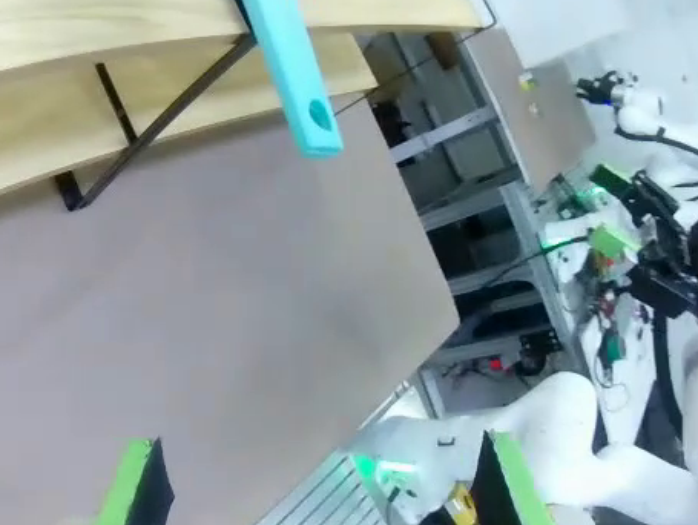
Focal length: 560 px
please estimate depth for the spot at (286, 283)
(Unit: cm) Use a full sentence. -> Seen from the camera, the spot at (286, 283) lies at a depth of 76.9 cm.
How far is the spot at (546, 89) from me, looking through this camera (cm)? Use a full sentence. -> The spot at (546, 89) has a depth from the camera of 214.5 cm.
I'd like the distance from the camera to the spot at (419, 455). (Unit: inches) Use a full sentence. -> The spot at (419, 455) sits 37.0 in from the camera.
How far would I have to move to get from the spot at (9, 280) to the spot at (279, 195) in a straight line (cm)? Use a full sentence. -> The estimated distance from the spot at (279, 195) to the spot at (9, 280) is 40.8 cm.
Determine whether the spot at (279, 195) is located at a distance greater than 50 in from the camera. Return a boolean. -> False
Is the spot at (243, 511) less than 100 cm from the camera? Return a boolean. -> True
